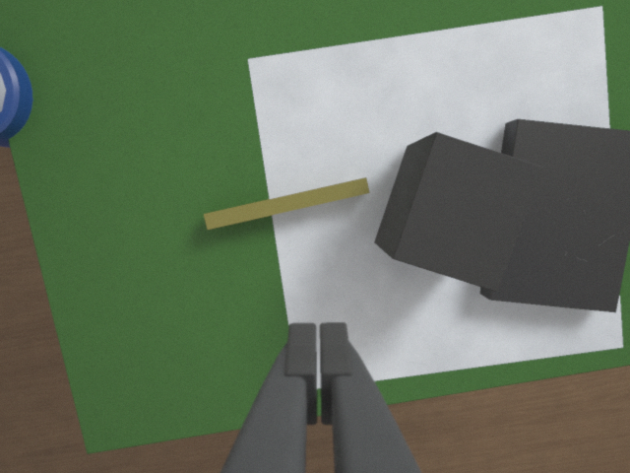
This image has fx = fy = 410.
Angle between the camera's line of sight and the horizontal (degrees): 84°
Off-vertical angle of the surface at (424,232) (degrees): 90°
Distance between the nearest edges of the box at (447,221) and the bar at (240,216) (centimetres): 2.1 centimetres
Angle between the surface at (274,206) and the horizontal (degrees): 0°
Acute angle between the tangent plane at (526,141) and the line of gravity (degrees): 90°
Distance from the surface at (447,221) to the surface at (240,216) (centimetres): 17.8 centimetres
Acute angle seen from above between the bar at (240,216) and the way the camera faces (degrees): 77°
